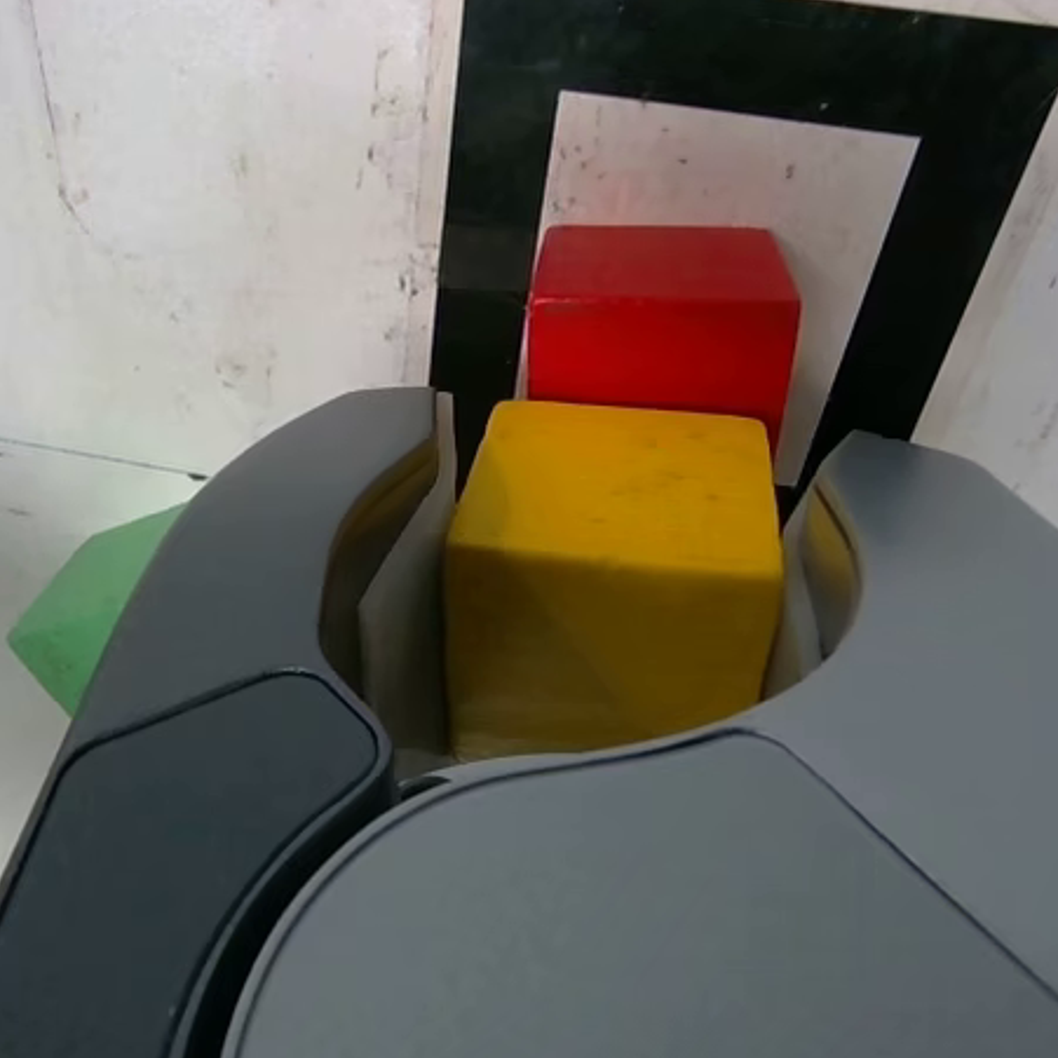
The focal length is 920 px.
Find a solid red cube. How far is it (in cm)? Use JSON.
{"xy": [665, 331], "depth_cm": 13.7}
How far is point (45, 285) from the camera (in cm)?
19.5
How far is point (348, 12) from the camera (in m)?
0.16
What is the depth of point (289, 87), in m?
0.17
